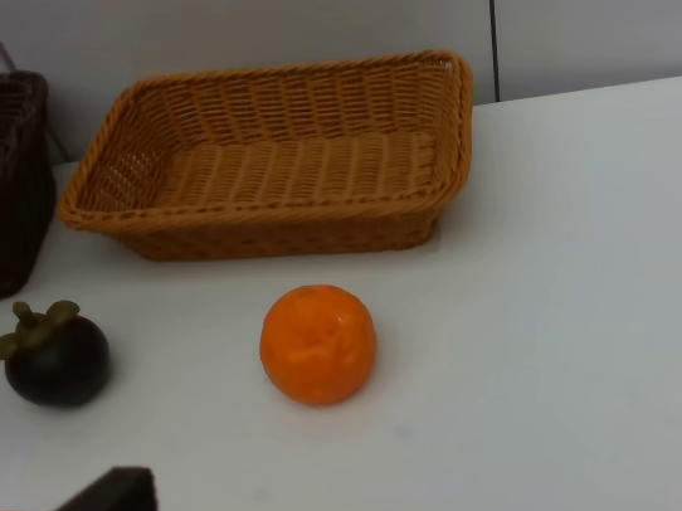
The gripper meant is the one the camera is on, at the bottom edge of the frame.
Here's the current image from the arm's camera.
**With respect to the gripper, is the orange @ x=317, y=340 located on the left or on the right?
A) left
B) right**
A

**How much more must the gripper move forward for its fingers to be level with the orange @ x=317, y=340?
A) 0.305 m
B) 0.140 m**
A

